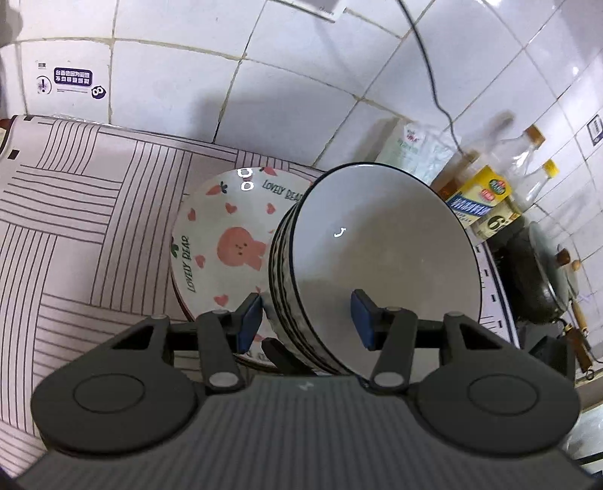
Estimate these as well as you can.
[request] How far away does the spot at pixel (501, 92) sit from the point where this was shot? No need to be exact.
[reply] About 31 cm from the camera.
[request] What's the distance to the bottles at pixel (501, 181) from the camera position? No need to be exact.
[reply] The camera is 37 cm from the bottles at pixel (501, 181).
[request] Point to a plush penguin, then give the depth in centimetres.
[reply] I can't spot any plush penguin.
